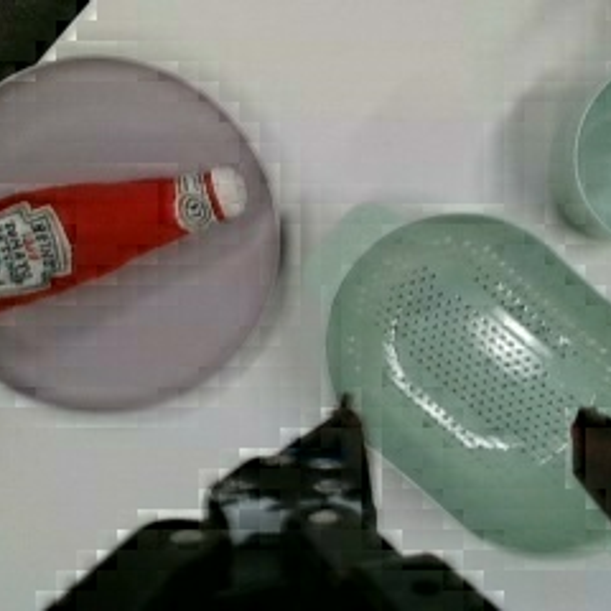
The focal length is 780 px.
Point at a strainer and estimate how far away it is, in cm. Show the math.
Location: (479, 344)
Opposite edges: (413, 477), (582, 280)
Span in the image = sqrt((582 - 413)^2 + (477 - 280)^2) = 260 px
Real span: about 17.9 cm
Distance from the camera = focal length * real span / span in the image = 780 * 17.9 / 260 = 53.7 cm
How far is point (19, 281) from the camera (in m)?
0.517
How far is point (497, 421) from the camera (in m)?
0.554
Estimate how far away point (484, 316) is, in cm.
55.5
